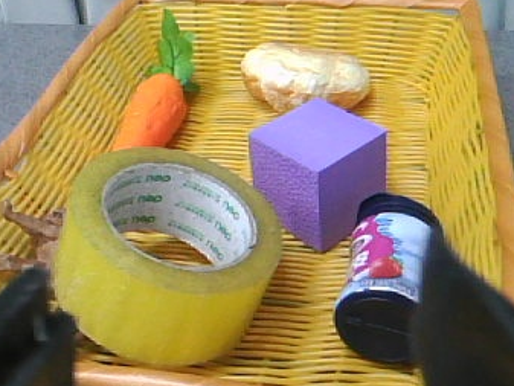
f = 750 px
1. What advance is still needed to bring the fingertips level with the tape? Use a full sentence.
Moving straight along its axis, the tool tip reaches the level of the tape after 0.185 meters.
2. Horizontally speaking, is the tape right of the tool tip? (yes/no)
No.
